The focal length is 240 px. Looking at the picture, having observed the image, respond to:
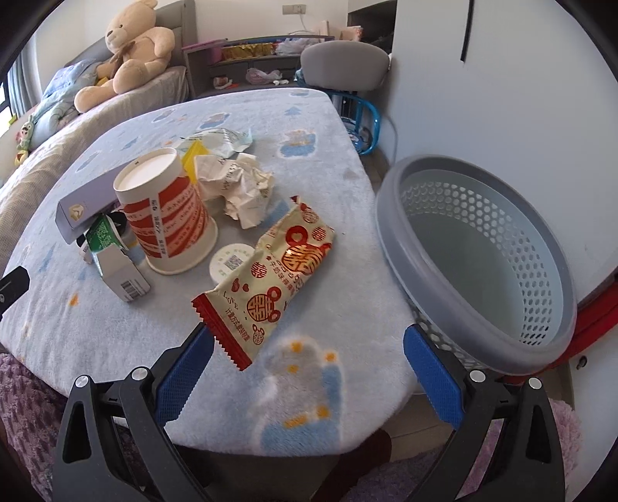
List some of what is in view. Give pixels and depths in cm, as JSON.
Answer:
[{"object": "small white cap", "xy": [229, 263], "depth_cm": 16.3}, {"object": "grey perforated basket", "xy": [482, 263], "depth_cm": 30.6}, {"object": "cream snack wrapper", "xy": [270, 278], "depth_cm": 13.6}, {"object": "red-and-white paper cup", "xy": [166, 216], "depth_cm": 13.6}]

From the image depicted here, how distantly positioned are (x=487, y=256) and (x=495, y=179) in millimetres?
122

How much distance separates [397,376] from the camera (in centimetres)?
12.8

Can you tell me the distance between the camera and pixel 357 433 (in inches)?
4.24

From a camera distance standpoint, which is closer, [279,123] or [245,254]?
[245,254]

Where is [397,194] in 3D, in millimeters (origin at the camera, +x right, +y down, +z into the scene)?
(72, -52, 180)

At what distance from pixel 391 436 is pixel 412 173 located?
0.563 m

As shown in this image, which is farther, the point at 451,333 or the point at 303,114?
the point at 303,114

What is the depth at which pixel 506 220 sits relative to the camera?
0.823 feet

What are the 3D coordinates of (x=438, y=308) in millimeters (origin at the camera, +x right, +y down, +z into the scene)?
(80, 31, 130)

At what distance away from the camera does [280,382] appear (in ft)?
0.412

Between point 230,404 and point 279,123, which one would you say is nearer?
point 230,404

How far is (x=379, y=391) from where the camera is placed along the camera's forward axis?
0.402 ft

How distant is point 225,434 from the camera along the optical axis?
10.4 cm

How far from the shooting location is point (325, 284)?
167 mm

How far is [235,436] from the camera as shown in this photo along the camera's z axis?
0.340 ft

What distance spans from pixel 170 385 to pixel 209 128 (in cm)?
41.1

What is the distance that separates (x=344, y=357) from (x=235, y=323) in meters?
0.069
